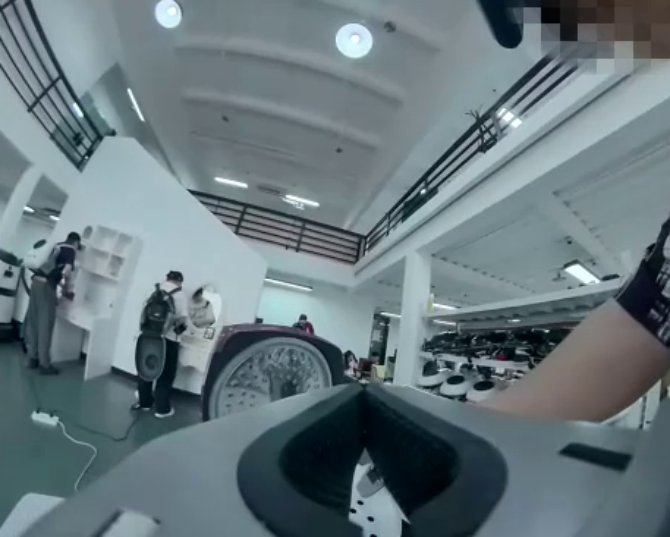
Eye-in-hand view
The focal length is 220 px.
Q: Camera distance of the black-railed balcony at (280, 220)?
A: 200.3 inches
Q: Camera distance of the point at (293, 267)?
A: 181.4 inches
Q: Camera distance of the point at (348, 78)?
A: 157.8 inches
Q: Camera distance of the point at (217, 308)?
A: 110.2 inches
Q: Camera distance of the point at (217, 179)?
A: 303.5 inches
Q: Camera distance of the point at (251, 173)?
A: 286.8 inches
